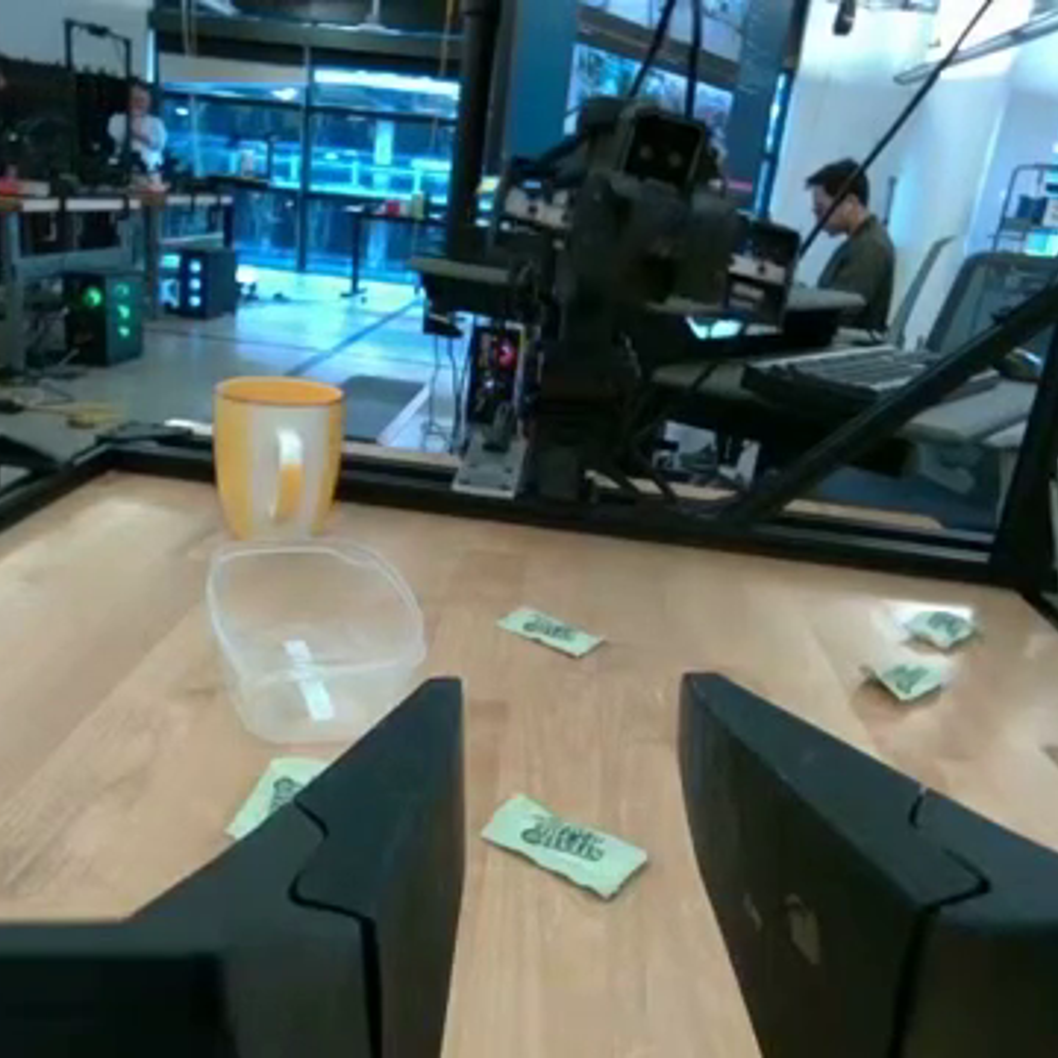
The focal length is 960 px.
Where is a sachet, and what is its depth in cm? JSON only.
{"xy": [562, 844], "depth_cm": 37.6}
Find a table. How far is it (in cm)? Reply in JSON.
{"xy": [765, 618], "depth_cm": 61.8}
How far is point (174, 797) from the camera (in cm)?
37.8
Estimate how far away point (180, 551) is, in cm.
62.1
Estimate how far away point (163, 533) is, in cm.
64.6
